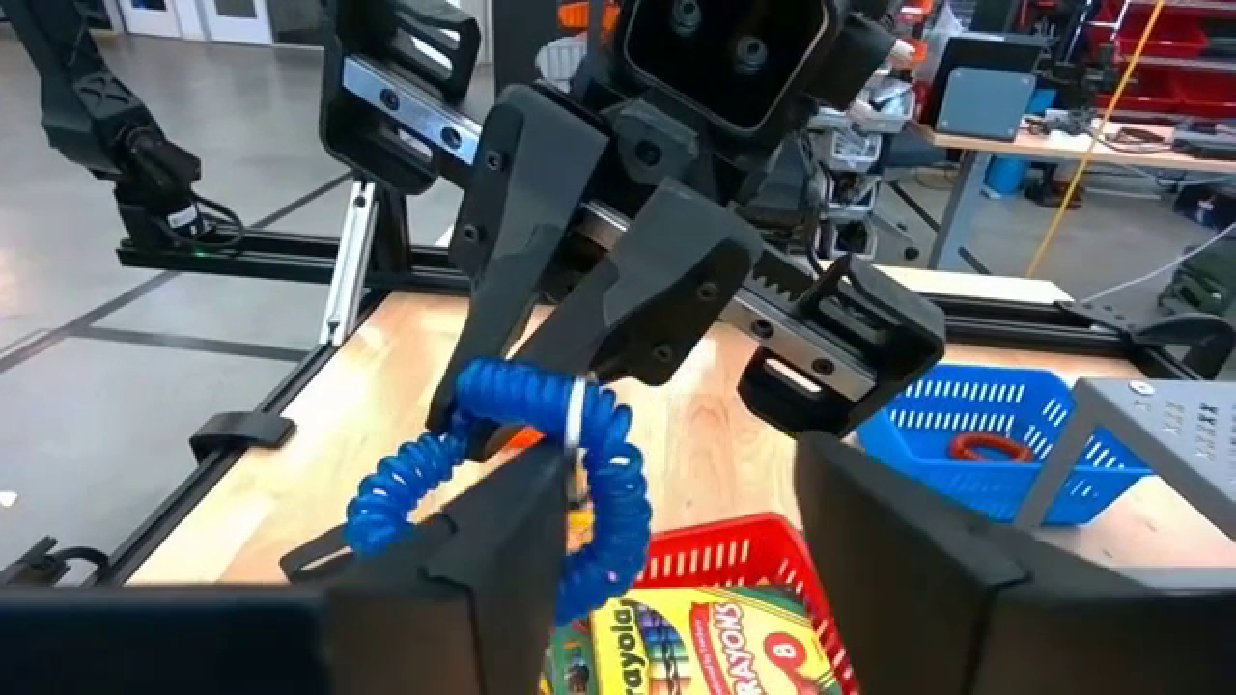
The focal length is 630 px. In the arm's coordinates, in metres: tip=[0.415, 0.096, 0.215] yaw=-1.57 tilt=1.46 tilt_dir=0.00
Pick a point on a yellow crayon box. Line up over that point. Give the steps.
Yellow crayon box: pixel (674, 638)
Going straight down, the gripper lands: below the picture
Gap right in the picture ≈ 0.019 m
Gap up in the picture ≈ 0.087 m
Picture right, in the arm's axes = (cos(yaw), sin(yaw)) = (cos(-1.57), sin(-1.57)) = (0.001, -1.000)
Picture up, in the arm's axes = (-sin(yaw), cos(yaw)) = (1.000, 0.001)
Move = gap right × picture right + gap up × picture up = 0.019 × (0.001, -1.000) + 0.087 × (1.000, 0.001) = (0.087, -0.019) m
New position = tip + move = (0.415, 0.096) + (0.087, -0.019) = (0.502, 0.077) m
Distance to move = √(0.087² + (-0.019)²) = 0.089 m
Already lined up (within 0.02 m)? 0.089 ≥ 0.02, so no
